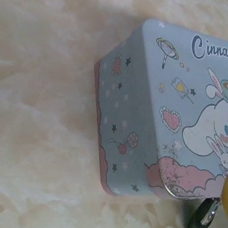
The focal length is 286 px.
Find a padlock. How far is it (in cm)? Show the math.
Location: (200, 221)
Opposite edges: (194, 211), (211, 222)
Size in the image = sqrt((211 - 194)^2 + (222 - 211)^2) = 20 px
True size ≈ 1.7 cm
Depth = focal length * true size / size in the image = 286 * 1.7 / 20 = 24.3 cm
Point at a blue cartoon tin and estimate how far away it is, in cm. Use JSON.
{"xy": [200, 114], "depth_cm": 20.7}
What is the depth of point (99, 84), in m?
0.26
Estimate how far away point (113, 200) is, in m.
0.23
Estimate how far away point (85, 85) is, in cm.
26.1
